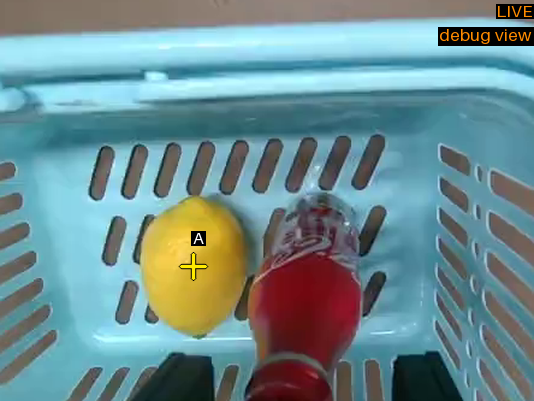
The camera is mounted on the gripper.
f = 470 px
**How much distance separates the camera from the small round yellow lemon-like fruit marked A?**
26.5cm

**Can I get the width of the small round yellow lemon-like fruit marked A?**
6.4cm

